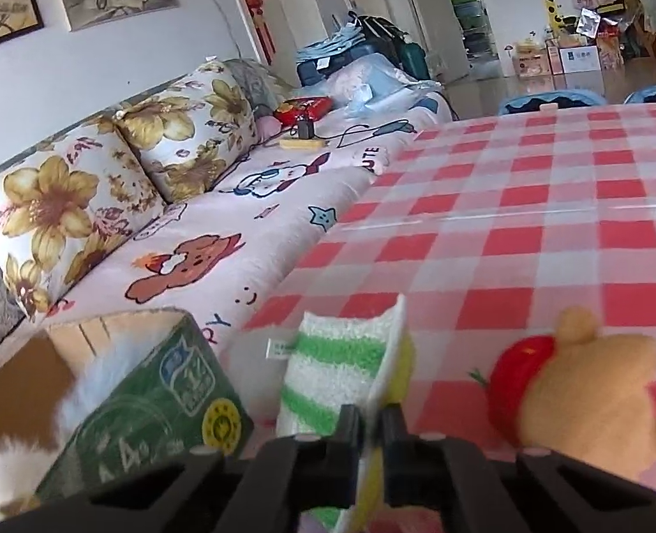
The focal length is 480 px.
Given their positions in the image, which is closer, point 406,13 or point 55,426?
point 55,426

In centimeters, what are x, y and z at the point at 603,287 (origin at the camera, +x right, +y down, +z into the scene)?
(18.9, 1.2, 29.0)

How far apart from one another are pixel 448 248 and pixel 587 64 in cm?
350.9

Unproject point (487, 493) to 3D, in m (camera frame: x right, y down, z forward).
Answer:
(0.024, 0.035, 0.065)

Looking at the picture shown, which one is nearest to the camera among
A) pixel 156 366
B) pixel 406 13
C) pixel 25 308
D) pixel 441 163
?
pixel 156 366

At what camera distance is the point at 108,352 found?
0.230 metres

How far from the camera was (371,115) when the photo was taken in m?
1.475

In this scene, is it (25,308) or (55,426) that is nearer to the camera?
(55,426)

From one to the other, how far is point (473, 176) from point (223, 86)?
1053mm

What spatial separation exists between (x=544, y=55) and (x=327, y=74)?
2.374 meters

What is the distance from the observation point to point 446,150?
670 millimetres

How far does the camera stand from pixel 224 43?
181.2 centimetres

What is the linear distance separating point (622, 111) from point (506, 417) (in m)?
0.647

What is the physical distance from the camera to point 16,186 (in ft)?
2.796

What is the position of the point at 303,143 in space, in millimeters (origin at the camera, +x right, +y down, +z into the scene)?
(-75, -357, 1355)

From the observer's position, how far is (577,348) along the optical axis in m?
0.168

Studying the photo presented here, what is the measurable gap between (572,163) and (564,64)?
10.881 ft

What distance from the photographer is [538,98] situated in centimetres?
77.6

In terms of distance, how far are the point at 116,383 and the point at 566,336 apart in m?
0.203

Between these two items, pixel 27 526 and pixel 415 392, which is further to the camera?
pixel 415 392

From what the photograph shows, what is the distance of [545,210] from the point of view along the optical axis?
1.366 feet

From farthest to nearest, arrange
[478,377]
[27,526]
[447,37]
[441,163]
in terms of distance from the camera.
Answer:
[447,37]
[441,163]
[478,377]
[27,526]

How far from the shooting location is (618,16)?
279.3 centimetres
